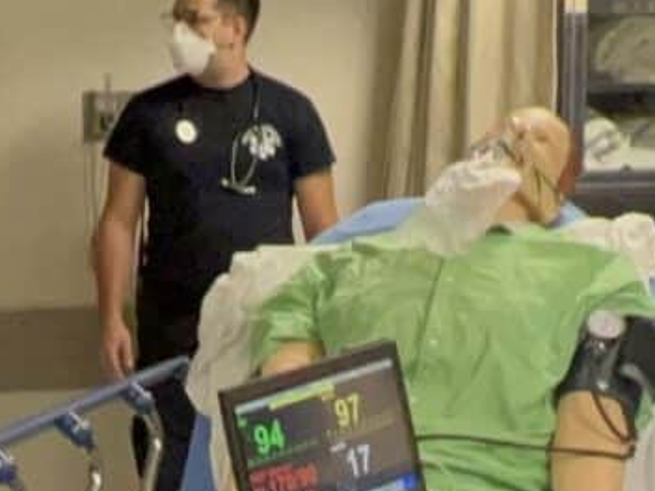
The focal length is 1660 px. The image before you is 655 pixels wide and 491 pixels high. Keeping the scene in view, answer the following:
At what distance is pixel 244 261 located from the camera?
275 centimetres

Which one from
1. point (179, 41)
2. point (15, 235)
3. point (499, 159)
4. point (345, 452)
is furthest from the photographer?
point (15, 235)

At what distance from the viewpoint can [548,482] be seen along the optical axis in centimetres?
245

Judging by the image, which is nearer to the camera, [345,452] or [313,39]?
[345,452]

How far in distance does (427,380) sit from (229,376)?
378mm

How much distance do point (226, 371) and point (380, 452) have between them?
596 millimetres

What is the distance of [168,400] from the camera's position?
3412 mm

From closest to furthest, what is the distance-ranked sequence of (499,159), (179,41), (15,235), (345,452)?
(345,452)
(499,159)
(179,41)
(15,235)

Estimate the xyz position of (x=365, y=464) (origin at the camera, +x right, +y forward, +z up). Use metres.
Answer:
(0.05, 2.17, -0.28)

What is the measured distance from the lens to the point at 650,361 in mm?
2473

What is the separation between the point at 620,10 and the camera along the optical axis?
4181 mm

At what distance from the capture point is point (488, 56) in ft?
13.2

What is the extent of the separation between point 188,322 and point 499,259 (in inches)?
43.6

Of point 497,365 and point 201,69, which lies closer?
point 497,365

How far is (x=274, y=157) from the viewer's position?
3550mm

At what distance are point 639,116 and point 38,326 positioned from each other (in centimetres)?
160

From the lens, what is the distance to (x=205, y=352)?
2777 mm

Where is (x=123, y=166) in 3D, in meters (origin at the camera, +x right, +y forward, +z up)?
(-0.44, 3.57, 0.17)

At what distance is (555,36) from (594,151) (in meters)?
0.32

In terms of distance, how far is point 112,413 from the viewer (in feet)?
13.5

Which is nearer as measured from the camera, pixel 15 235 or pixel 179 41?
pixel 179 41

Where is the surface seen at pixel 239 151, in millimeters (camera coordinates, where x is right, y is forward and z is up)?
(-187, 3515, 198)

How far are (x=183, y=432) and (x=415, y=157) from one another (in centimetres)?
108
